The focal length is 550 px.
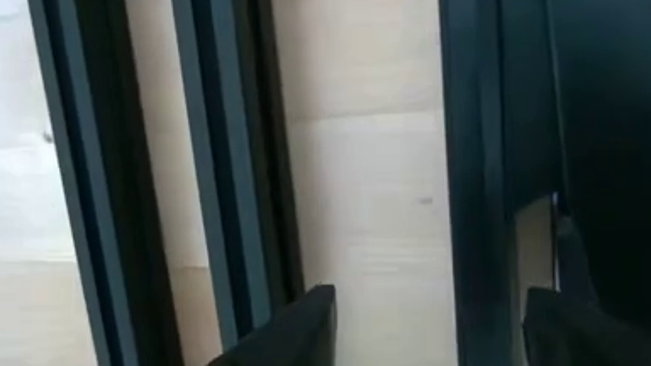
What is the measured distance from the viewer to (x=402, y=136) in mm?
154

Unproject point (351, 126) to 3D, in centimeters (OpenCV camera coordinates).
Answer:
(0.8, -1.6, 16.0)

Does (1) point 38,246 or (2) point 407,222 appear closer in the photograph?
(2) point 407,222

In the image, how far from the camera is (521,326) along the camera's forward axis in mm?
115

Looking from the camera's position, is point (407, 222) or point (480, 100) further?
point (407, 222)

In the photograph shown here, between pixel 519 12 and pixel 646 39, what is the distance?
0.081ft

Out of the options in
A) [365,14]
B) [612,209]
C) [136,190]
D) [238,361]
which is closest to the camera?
[238,361]

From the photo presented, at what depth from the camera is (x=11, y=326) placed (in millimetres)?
230

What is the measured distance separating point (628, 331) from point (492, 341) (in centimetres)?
3.7

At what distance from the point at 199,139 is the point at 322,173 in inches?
1.46

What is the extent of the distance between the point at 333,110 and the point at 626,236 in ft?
0.290

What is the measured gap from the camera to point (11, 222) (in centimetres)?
21.4

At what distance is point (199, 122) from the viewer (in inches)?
6.35

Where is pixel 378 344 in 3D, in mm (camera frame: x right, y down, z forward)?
(17, 51, 169)

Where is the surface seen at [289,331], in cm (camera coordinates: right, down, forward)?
(-0.5, 2.3, 8.4)

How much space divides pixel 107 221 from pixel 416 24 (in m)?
0.112

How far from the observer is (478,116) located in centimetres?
10.8

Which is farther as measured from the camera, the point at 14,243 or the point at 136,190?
the point at 14,243

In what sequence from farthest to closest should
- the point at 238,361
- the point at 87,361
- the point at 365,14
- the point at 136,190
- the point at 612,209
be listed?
1. the point at 87,361
2. the point at 136,190
3. the point at 365,14
4. the point at 612,209
5. the point at 238,361

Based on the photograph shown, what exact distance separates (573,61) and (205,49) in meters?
0.098

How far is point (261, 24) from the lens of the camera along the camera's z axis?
16.2cm

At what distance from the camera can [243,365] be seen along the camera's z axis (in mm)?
72

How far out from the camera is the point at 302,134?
168mm
